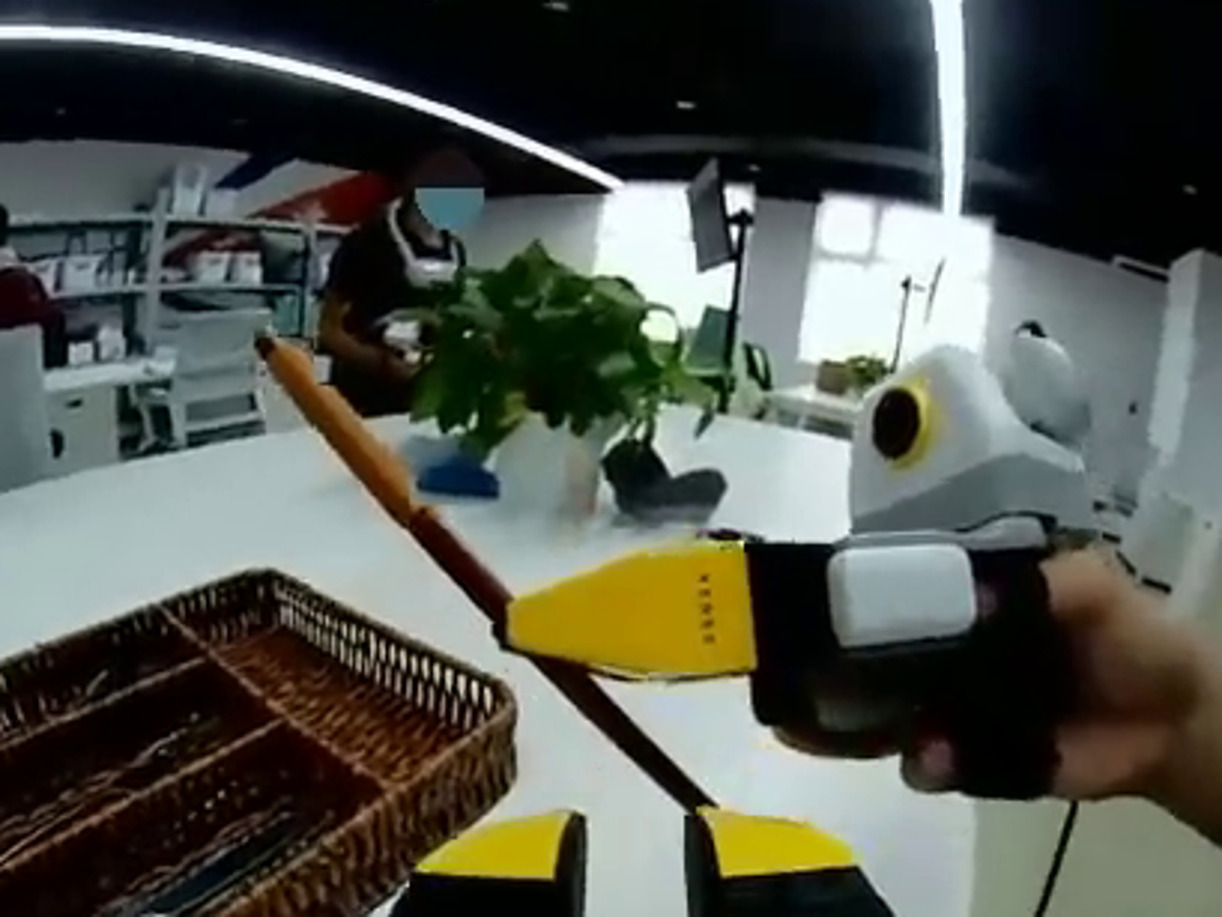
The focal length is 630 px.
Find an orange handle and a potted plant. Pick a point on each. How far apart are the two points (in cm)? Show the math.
Orange handle: pixel (383, 476), depth ≈ 13.6 cm
Potted plant: pixel (542, 365), depth ≈ 63.4 cm
Offset across the image ≈ 17.3 cm
Depth offset = 63.4 - 13.6 = 49.8 cm
Total distance = √(offset across the image² + depth offset²) = √(17.3² + 49.8²) = 52.7 cm
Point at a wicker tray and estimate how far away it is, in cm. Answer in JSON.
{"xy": [309, 766], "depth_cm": 26.7}
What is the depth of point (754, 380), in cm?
320.3
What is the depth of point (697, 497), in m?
0.724
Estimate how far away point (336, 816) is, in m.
0.262
